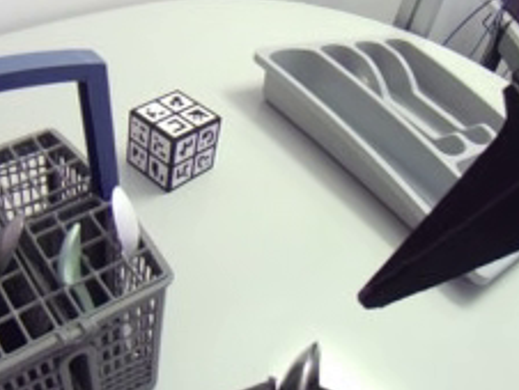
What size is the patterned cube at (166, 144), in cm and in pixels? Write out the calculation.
True size ≈ 8.2 cm
Edge pixels: (143, 173), (200, 104)
Apparent size = √((200 - 143)² + (173 - 104)²) = 89 px
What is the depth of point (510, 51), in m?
1.225
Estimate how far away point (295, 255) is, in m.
0.450
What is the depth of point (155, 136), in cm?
43.5
